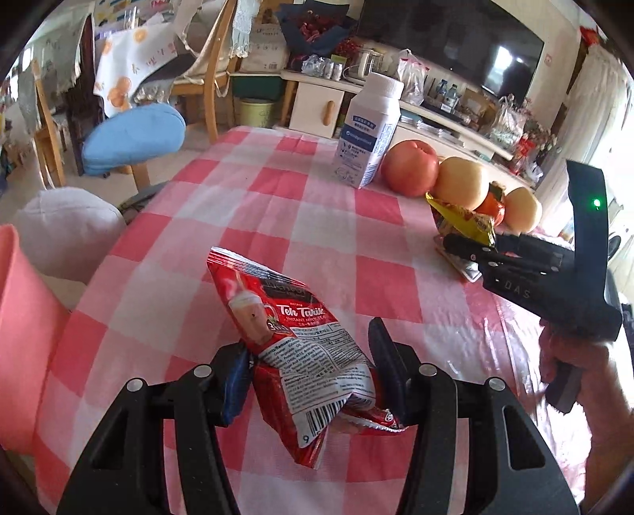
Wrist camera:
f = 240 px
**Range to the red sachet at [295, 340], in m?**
0.102

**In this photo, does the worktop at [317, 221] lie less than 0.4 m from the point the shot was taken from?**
yes

